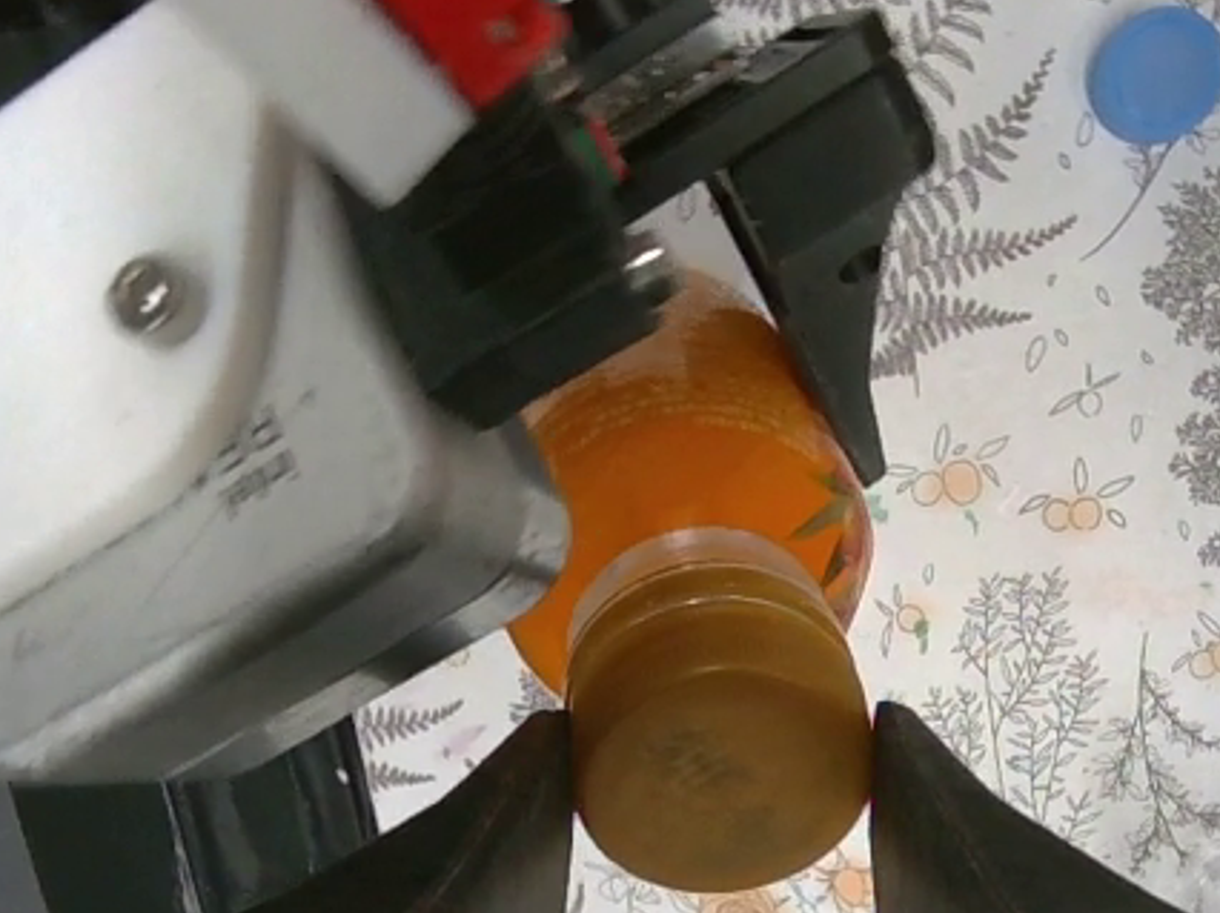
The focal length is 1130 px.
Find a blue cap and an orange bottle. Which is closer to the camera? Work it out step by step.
Blue cap: at (1164, 67), depth ~ 29.2 cm
Orange bottle: at (697, 611), depth ~ 14.2 cm
Depths: 14.2 < 29.2
Closer: orange bottle
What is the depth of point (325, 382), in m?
0.072
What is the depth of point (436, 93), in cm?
5.7
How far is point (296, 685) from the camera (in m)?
0.083
